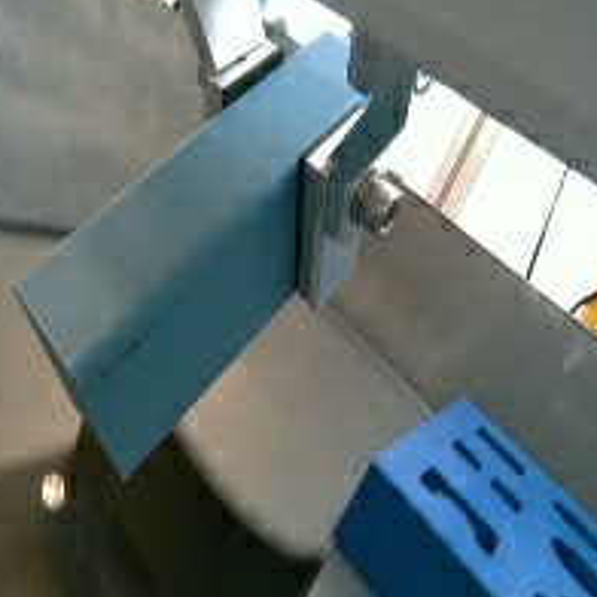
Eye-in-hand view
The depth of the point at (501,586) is 256 mm.
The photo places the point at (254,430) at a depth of 332 mm.
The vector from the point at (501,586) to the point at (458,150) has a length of 475 mm.
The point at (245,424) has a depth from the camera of 331 mm.
